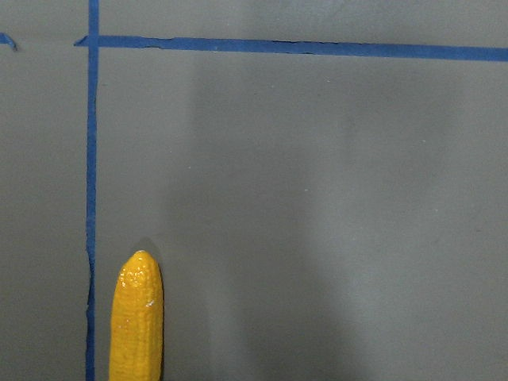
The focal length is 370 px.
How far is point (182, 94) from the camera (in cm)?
32.0
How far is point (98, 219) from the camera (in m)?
0.348
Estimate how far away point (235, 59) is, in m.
0.310
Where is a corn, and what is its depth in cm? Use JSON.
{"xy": [138, 301], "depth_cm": 31.2}
